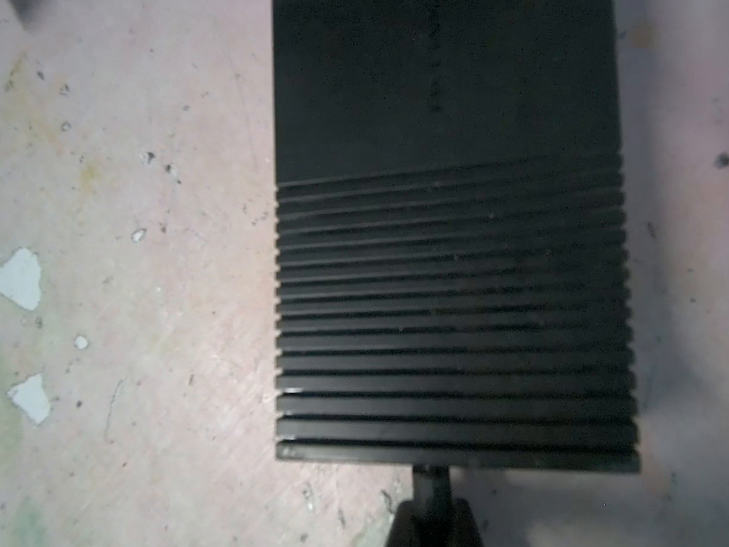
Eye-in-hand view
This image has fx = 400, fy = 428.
Query: The spot near column 429, row 489 is how far from the camera?
Result: Its depth is about 8.3 cm.
Query: From point column 111, row 444, how far is point column 323, row 93?
Result: It comes to 11.3 cm.
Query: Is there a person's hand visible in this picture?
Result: No, there is no hand visible.
Query: What is the distance between the spot near column 429, row 489 and point column 325, row 60, measured point to point?
Result: I get 8.7 cm.
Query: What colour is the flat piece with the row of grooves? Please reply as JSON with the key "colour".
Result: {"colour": "black"}
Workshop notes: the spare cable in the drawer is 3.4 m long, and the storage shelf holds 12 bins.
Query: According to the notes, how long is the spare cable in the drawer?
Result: The spare cable in the drawer is 3.4 m long.
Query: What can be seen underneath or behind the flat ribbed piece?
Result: A pale, worn, speckled surface
